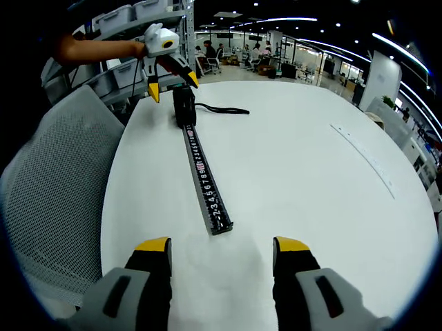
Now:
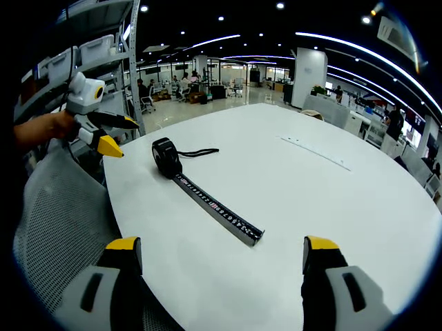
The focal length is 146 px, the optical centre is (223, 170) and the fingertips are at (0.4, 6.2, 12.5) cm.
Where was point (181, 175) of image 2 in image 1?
[192, 127]
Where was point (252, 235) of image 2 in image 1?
[216, 222]
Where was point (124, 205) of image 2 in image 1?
[128, 144]
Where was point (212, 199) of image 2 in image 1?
[204, 159]
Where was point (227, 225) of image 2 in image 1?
[199, 194]
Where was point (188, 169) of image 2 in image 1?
[206, 123]
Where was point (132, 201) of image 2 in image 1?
[135, 142]
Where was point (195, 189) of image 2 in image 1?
[195, 143]
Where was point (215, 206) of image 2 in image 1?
[201, 167]
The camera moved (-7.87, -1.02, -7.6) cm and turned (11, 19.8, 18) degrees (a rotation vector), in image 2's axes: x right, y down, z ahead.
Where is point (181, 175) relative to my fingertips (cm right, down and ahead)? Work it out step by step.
Same point in image 1: (192, 127)
Lens distortion: small
With the camera's turn undone = (192, 127) rotated by (-11, -19.8, -18) degrees = (126, 173)
Parallax in x = 126 - 181 = -55 px
Pixels from centre = 126 - 223 = -97 px
Depth = (focal length · move right - pixels from centre · move ahead) / parallax = (146 · (-7.87) - (-97) · (-7.6)) / (-55) = (-1149.02 - 737.2) / (-55) = -1886.22 / (-55) = 34.3 cm
Right of the camera ≈ -10.2 cm
Down from the camera ≈ 1.2 cm
Offset = (right, down, depth) - fingertips = (-10.2, 1.2, 34.3) - (0.4, 6.2, 12.5) = (-10.6, -5.0, 21.8) cm
If I closed now, would that point be between the fingertips? no
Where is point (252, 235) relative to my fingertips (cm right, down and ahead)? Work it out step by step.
Same point in image 1: (216, 222)
Lens distortion: small
With the camera's turn undone = (216, 222) rotated by (-11, -19.8, -18) degrees = (185, 269)
Parallax in x = 185 - 252 = -67 px
Pixels from centre = 185 - 223 = -38 px
Depth = (focal length · move right - pixels from centre · move ahead) / parallax = (146 · (-7.87) - (-38) · (-7.6)) / (-67) = (-1149.02 - 288.8) / (-67) = -1437.82 / (-67) = 21.5 cm
Right of the camera ≈ 4.6 cm
Down from the camera ≈ 10.5 cm
Offset = (right, down, depth) - fingertips = (4.6, 10.5, 21.5) - (0.4, 6.2, 12.5) = (4.2, 4.3, 9.0) cm
If I closed now, would that point be between the fingertips? no
